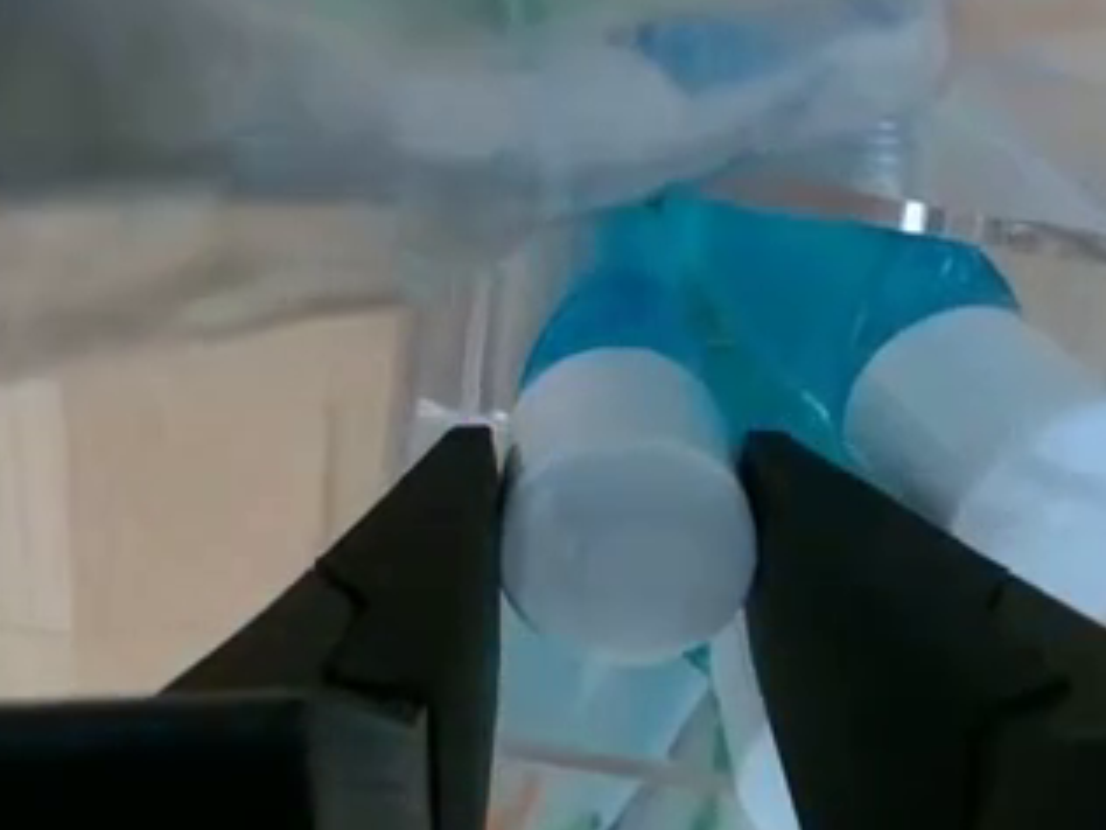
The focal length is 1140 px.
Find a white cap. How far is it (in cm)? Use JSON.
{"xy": [631, 544], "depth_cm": 9.0}
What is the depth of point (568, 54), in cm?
17.1
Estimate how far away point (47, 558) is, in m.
0.216
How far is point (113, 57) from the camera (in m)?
0.177
